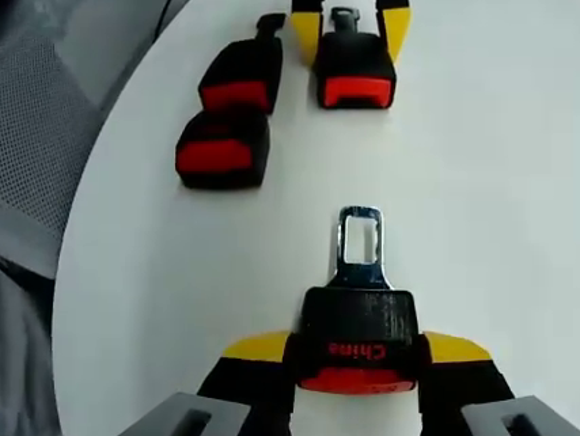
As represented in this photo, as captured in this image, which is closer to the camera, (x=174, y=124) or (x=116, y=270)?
(x=116, y=270)

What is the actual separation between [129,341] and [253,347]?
0.104m

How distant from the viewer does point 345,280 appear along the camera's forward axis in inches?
5.26

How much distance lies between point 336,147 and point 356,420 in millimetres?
158

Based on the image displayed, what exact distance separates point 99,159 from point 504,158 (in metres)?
0.317

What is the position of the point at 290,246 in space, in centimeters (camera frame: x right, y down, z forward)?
(0.0, 1.5, 15.5)

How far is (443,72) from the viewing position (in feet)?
0.644

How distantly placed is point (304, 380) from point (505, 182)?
0.553 ft

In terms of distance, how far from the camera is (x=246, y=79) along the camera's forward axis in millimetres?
168

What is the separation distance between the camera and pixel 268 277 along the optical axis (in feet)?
0.492

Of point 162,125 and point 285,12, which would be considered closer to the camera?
point 162,125

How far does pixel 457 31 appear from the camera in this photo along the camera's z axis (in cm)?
22.3

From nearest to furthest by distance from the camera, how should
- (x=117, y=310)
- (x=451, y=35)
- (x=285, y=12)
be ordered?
(x=117, y=310), (x=451, y=35), (x=285, y=12)

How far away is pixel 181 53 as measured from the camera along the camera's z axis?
25.1 cm

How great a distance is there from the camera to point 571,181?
14.0cm

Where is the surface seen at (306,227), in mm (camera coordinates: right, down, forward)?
(9, 5, 158)

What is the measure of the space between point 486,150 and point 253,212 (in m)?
0.161

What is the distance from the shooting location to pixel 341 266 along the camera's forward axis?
0.450 feet

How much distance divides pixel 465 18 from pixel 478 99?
6.47 inches

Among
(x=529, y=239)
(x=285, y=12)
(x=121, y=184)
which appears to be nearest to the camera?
(x=529, y=239)

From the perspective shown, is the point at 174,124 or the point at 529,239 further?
the point at 174,124

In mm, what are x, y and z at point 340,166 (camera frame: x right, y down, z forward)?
(30, -31, 171)

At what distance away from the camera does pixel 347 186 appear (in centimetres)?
16.4
